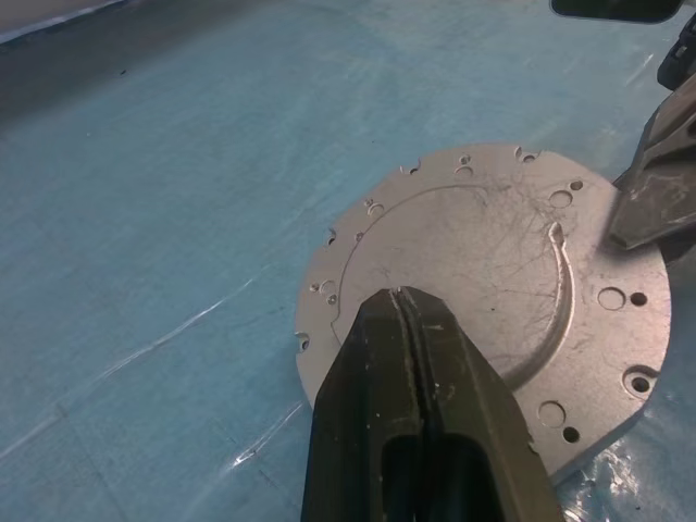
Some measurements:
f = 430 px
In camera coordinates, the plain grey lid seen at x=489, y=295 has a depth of 10.7 cm.
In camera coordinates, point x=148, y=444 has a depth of 14.0 cm.
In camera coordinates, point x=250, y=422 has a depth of 14.0 cm.
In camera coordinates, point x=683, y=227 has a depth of 10.0 cm.
